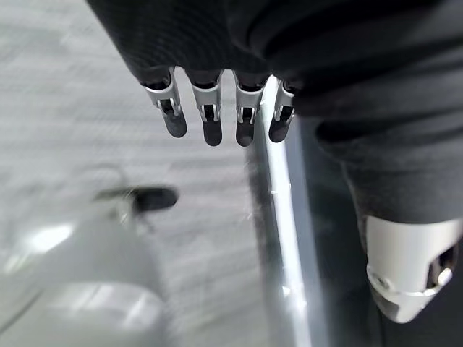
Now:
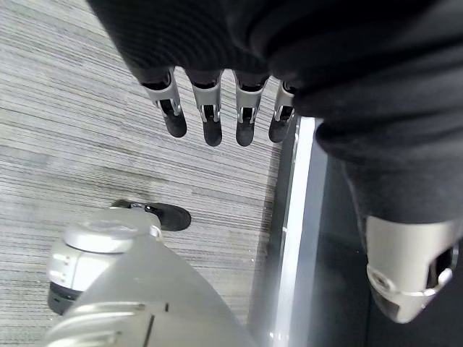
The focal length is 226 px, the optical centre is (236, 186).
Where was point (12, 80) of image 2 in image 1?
out of view
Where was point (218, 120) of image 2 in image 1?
on the gripper
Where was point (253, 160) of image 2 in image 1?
hidden
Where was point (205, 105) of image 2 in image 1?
on the gripper
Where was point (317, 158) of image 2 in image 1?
hidden
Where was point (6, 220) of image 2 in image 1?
out of view
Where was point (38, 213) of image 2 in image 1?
[9, 220]
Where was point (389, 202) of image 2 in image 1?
on the gripper
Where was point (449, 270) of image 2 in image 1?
on the gripper
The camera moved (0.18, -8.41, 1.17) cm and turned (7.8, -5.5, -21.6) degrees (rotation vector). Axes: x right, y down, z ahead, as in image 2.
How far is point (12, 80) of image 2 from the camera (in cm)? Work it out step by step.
Same point in image 1: out of view, so can't triangulate
Depth by eye ≈ 43.1 cm
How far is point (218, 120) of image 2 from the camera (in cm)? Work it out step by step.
Same point in image 1: it moves with the camera, so can't triangulate
Depth by eye ≈ 16.9 cm
